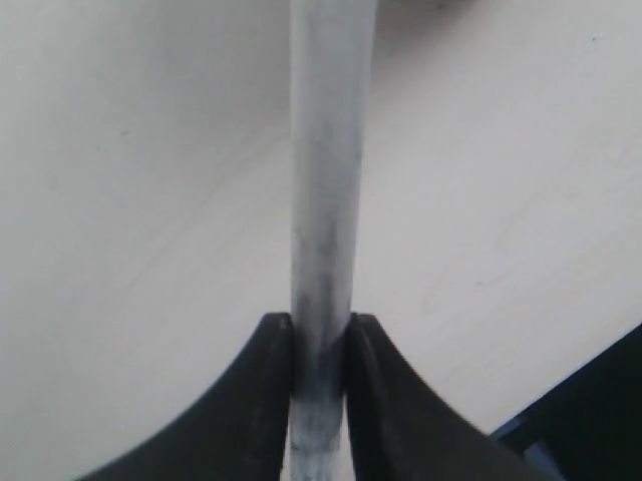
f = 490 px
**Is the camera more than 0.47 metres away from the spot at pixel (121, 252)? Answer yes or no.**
No

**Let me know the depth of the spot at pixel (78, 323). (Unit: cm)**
28.7 centimetres

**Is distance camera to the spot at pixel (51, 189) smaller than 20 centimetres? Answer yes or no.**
No

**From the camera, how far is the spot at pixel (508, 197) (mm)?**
249 millimetres

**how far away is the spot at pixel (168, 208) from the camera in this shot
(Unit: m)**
0.270 metres

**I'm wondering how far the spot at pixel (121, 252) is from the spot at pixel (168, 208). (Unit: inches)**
1.5 inches

